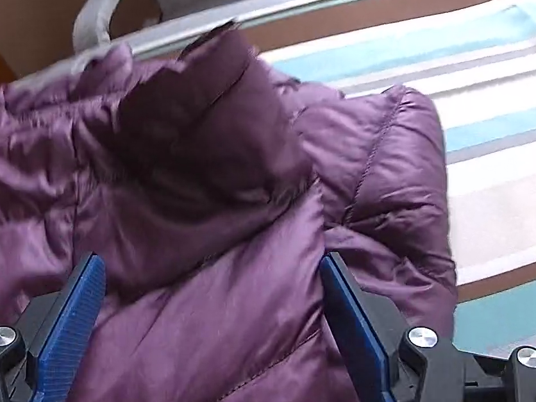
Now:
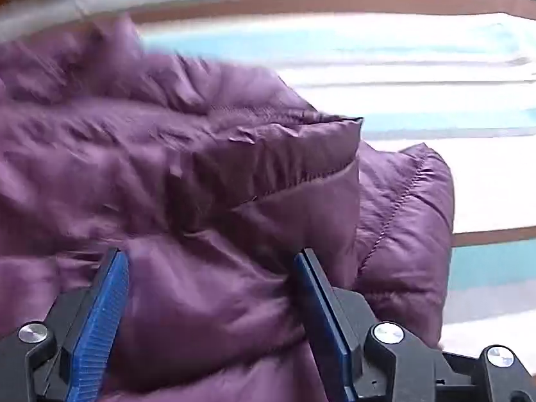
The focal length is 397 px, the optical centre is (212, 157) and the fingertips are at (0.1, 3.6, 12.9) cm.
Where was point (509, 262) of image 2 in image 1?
out of view
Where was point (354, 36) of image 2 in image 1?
[361, 52]
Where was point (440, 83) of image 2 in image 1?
[465, 88]
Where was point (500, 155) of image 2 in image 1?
out of view
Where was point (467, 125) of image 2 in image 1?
[504, 133]
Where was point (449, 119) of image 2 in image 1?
[483, 130]
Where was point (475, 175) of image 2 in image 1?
[526, 192]
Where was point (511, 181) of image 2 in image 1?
out of view
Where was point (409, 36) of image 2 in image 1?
[420, 41]
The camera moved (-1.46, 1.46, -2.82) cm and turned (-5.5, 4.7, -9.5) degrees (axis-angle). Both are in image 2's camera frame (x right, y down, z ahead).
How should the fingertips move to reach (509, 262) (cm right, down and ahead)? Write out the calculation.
In image 1: out of view, so can't triangulate
Depth ~ 15.2 cm
Right of the camera ~ 14.9 cm
Down from the camera ~ 5.3 cm
From the fingertips = (right, down, depth) - fingertips = (14.9, 5.3, 15.2) - (0.1, 3.6, 12.9) = (14.8, 1.7, 2.3) cm
Between the fingers? no
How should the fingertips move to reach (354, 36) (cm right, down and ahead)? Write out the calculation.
In image 1: (361, 52)
Lens distortion: too large to triangulate
Depth ~ 28.8 cm
Right of the camera ~ 11.2 cm
Down from the camera ~ -9.6 cm
From the fingertips = (right, down, depth) - fingertips = (11.2, -9.6, 28.8) - (0.1, 3.6, 12.9) = (11.1, -13.2, 15.9) cm
Between the fingers? no
